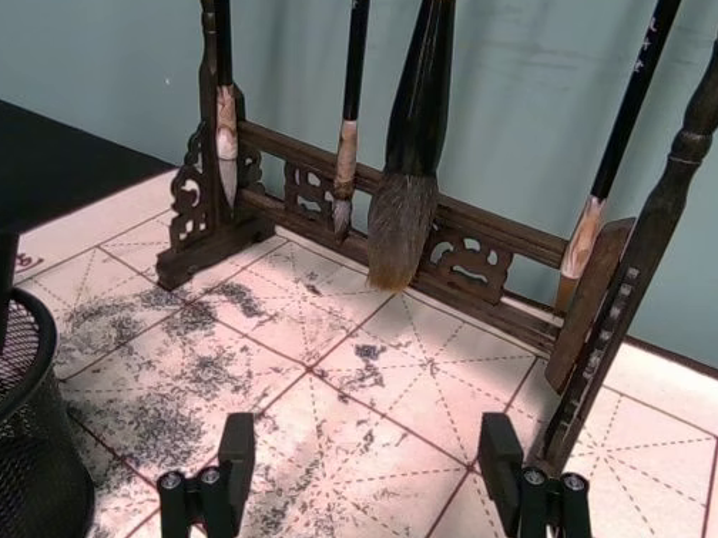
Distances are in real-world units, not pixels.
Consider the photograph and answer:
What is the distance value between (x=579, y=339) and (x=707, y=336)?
0.150 metres

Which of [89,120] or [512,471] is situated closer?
[512,471]

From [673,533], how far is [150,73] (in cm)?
50.0

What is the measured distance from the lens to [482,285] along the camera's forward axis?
283 mm

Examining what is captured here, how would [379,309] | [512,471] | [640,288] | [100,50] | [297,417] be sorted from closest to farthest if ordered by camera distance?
[512,471]
[640,288]
[297,417]
[379,309]
[100,50]

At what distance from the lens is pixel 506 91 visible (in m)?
0.351

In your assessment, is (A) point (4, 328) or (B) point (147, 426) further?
(B) point (147, 426)

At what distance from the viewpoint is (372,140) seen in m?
0.412

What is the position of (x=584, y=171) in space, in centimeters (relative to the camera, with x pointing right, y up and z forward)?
(13.9, 6.0, 34.9)

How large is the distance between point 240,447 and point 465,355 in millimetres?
214

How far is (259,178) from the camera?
0.396m

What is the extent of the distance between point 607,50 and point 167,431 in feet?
1.022

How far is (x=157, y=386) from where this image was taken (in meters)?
0.298

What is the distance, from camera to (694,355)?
0.357m

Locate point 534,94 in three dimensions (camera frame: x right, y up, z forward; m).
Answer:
(0.108, 0.107, 0.344)

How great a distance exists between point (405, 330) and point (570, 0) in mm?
213

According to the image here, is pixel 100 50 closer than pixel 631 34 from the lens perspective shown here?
No

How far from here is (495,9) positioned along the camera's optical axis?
0.332m

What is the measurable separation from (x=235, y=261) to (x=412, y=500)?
0.691 feet

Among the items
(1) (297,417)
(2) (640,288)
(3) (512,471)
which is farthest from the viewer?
(1) (297,417)

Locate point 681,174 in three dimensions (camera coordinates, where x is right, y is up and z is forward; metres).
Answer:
(0.118, 0.035, 0.206)

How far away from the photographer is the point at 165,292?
364mm

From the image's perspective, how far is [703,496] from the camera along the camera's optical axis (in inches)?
10.71
